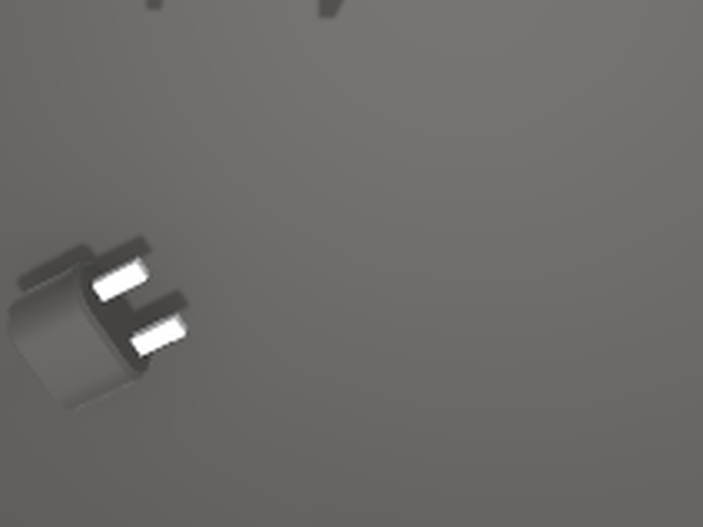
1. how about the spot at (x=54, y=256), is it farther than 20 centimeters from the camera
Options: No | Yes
Yes
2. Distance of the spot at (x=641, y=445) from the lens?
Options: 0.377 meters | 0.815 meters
0.377 meters
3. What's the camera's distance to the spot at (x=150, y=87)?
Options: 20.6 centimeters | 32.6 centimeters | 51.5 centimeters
32.6 centimeters
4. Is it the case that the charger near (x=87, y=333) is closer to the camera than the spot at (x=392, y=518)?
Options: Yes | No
Yes
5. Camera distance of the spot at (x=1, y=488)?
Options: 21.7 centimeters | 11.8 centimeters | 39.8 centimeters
39.8 centimeters
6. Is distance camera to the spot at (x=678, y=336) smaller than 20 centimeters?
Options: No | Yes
No
